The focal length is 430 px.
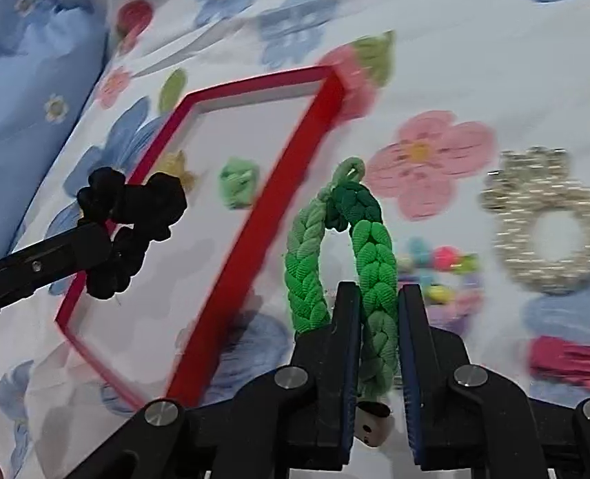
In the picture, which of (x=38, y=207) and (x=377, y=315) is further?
(x=38, y=207)

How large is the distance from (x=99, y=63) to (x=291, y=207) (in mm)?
618

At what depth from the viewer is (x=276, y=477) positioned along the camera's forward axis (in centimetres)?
6.0

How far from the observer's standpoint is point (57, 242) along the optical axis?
174mm

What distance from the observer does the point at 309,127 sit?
0.981 ft

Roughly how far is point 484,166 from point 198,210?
238mm

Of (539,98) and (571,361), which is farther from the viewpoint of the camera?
(539,98)

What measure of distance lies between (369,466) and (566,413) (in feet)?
0.41

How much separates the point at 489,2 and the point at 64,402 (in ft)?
1.56

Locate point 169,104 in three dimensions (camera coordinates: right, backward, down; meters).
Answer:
(-0.165, -0.504, -0.165)

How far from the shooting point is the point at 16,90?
1.989 ft

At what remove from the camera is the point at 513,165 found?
202mm

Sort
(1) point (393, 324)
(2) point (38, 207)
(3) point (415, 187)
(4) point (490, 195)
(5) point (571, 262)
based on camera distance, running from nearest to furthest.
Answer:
(1) point (393, 324)
(5) point (571, 262)
(4) point (490, 195)
(3) point (415, 187)
(2) point (38, 207)

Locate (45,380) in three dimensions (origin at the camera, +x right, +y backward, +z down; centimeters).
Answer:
(-22.1, -30.9, 12.7)

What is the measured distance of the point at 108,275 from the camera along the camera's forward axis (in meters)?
0.20

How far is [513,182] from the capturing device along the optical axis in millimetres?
198

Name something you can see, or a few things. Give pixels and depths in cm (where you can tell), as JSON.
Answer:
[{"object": "green braided bracelet", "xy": [344, 258]}, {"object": "pearl scrunchie", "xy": [555, 230], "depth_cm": 17.2}]

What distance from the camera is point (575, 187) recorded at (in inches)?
6.71
